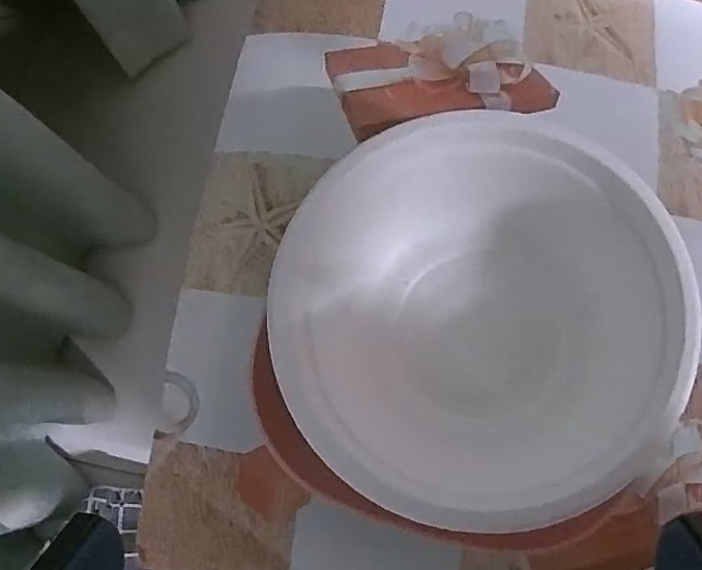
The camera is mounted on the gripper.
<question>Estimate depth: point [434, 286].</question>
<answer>20.0 centimetres</answer>
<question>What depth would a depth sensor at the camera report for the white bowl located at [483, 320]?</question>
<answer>19.8 centimetres</answer>
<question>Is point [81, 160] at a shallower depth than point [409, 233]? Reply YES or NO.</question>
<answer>NO</answer>
